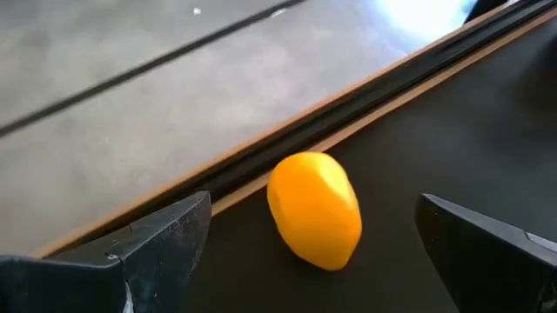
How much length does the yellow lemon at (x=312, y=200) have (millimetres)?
At its longest, the yellow lemon at (x=312, y=200) measures roughly 75 mm.

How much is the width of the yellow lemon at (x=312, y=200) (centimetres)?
To grasp the yellow lemon at (x=312, y=200), the gripper must open about 5.0 cm.

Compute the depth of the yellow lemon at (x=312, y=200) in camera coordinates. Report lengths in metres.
The distance from the camera to the yellow lemon at (x=312, y=200) is 0.166 m.

